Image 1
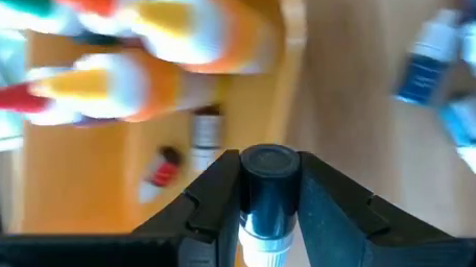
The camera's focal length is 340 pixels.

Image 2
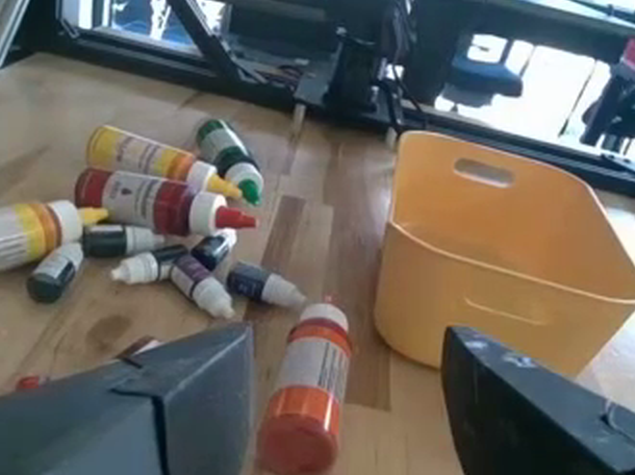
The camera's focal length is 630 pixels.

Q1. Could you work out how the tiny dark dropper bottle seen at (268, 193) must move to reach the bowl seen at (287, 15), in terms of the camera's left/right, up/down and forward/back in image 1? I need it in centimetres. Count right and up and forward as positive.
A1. 1.0, 5.9, 4.0

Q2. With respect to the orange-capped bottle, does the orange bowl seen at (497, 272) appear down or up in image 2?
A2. up

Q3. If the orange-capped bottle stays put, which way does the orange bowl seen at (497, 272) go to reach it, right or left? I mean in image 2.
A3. left

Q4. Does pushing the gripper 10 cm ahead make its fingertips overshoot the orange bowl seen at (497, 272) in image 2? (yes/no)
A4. no

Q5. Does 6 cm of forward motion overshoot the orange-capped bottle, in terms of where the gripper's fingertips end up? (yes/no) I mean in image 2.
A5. no

